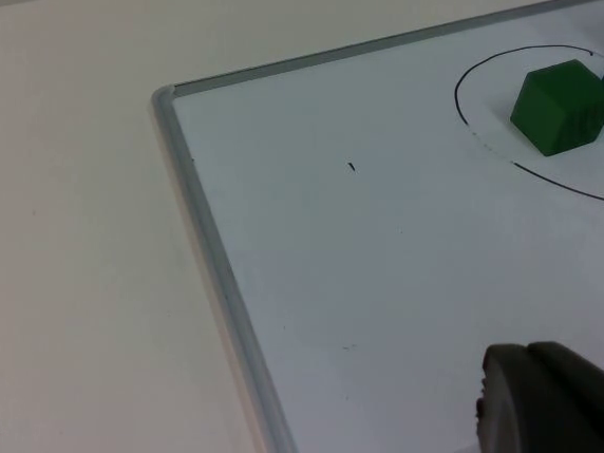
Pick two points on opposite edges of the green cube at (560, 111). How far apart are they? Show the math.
True span ≈ 6.7 cm
Edge pixels: (546, 68), (573, 148)
Span in pixels = √((573 − 546)² + (148 − 68)²) = 84 px
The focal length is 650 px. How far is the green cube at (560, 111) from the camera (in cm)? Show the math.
Depth = focal length × true span / span in pixels = 650 × 6.7 / 84 = 51.8 cm
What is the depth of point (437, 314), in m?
0.43
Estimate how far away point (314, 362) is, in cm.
40.7
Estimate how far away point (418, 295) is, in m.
0.44
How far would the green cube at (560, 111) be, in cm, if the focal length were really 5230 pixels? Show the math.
Depth = focal length × true span / span in pixels = 5230 × 6.7 / 84 = 417.2 cm
